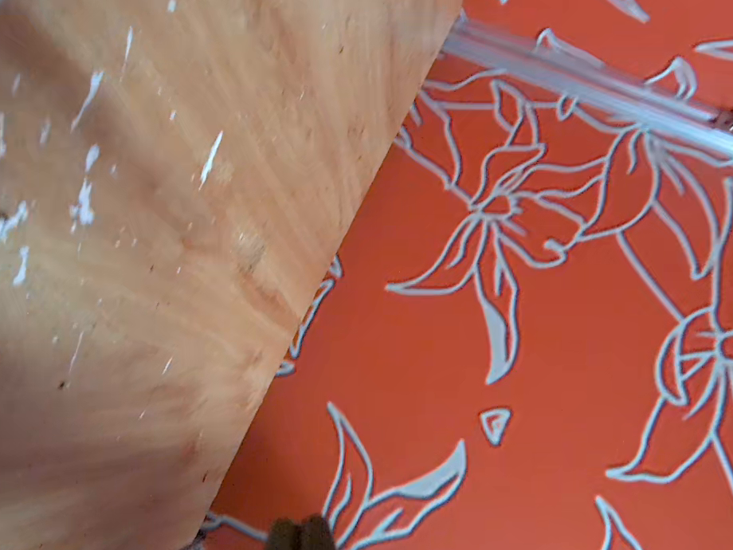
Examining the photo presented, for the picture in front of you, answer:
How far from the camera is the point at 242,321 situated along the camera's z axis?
44.8cm

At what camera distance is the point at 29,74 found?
6.17 inches

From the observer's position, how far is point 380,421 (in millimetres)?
698

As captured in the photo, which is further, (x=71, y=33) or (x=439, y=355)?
(x=439, y=355)

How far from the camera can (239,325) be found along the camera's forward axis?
1.468 feet

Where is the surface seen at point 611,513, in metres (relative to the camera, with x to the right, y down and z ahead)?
(0.268, 0.248, 0.666)

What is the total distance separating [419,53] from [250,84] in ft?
1.229

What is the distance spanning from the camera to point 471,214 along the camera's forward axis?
752 mm

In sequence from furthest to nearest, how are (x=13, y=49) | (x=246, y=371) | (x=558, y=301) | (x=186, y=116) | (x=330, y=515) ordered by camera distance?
(x=558, y=301) > (x=330, y=515) > (x=246, y=371) > (x=186, y=116) > (x=13, y=49)

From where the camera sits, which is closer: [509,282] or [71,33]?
[71,33]

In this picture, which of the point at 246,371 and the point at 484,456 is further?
the point at 484,456

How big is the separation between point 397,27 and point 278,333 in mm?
310

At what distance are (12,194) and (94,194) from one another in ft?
0.133

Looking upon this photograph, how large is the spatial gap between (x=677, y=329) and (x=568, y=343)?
0.125m

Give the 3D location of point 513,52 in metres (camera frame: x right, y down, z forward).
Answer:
(0.203, -0.297, 0.779)

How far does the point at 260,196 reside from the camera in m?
0.372

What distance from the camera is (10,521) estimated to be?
25.3 cm

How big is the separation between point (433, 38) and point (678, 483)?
21.66 inches

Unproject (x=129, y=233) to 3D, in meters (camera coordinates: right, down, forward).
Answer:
(-0.115, -0.019, 0.245)

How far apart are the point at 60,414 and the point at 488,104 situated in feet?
2.264

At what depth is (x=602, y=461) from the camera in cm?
67.7

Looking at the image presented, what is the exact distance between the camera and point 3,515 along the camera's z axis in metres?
0.246

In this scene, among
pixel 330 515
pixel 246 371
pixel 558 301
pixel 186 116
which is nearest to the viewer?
pixel 186 116
